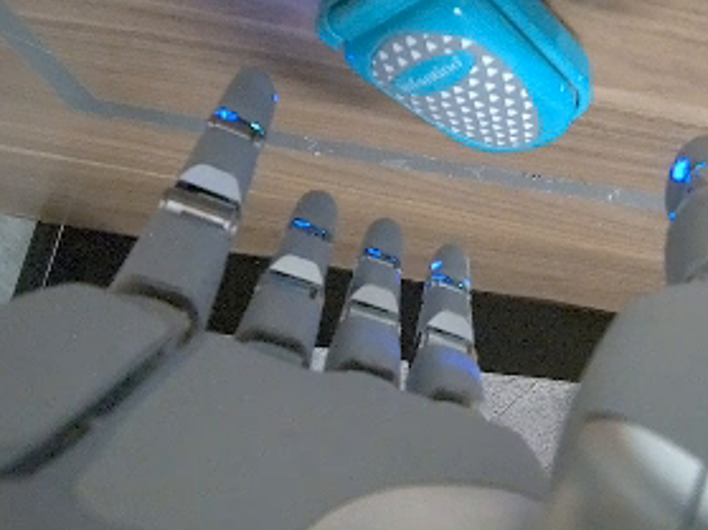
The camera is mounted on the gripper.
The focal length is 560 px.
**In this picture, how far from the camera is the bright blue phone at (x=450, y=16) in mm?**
Around 138 mm.

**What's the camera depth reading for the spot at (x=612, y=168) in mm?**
Around 248 mm.

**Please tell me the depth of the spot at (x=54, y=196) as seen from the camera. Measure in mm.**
Around 500 mm.

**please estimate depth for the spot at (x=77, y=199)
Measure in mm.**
Around 495 mm.

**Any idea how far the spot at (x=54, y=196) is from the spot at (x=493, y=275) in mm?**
Around 352 mm.

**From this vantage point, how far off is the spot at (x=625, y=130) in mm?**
Around 216 mm.

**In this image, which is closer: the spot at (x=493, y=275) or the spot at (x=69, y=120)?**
The spot at (x=69, y=120).

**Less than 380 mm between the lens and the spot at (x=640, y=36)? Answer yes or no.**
Yes.

